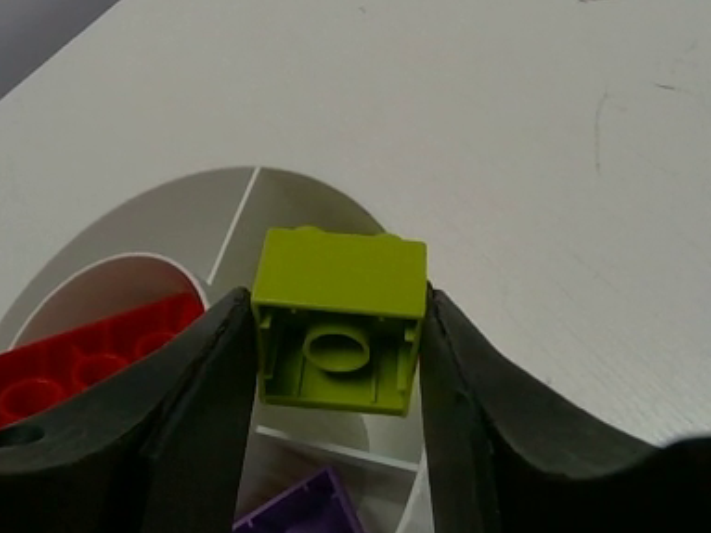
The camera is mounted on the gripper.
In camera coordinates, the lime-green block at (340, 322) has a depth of 13 centimetres.
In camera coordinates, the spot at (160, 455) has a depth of 8 centimetres.
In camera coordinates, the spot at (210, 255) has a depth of 26 centimetres.
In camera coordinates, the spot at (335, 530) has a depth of 17 centimetres.
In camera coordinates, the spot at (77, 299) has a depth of 19 centimetres.
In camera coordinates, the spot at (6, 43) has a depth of 50 centimetres.
